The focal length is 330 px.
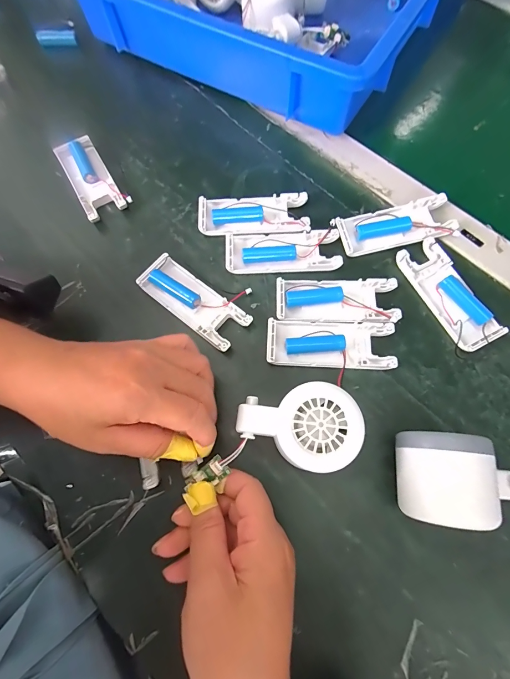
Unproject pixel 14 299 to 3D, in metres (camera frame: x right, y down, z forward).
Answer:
(-0.172, -0.029, 0.236)

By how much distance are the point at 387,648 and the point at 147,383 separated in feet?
0.769

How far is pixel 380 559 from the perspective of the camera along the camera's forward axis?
23.4 cm

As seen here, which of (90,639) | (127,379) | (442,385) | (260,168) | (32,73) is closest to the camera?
(127,379)

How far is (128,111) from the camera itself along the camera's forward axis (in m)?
0.376

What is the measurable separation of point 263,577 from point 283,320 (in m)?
0.182

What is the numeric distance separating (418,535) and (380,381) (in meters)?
0.113

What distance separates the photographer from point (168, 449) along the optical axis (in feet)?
0.729

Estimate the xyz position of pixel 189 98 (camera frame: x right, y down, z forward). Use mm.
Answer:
(-74, -271, 371)

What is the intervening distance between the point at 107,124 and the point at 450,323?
16.41 inches

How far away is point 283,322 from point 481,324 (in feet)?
0.548

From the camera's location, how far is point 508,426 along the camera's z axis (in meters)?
0.262

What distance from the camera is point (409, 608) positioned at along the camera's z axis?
0.224 metres

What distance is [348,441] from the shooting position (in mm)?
214

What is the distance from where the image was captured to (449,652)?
0.712 feet

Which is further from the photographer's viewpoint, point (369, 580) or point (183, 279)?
point (183, 279)

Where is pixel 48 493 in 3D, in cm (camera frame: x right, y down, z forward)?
(-15.6, 11.6, 24.9)

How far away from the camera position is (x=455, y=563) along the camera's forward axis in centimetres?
23.4

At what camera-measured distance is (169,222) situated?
329 millimetres

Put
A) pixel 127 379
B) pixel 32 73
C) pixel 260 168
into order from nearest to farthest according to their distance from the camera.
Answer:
pixel 127 379 → pixel 260 168 → pixel 32 73

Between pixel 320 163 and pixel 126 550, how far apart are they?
1.270 feet

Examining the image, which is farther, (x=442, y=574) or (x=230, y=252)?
(x=230, y=252)

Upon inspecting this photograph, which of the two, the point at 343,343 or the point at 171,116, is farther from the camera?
the point at 171,116
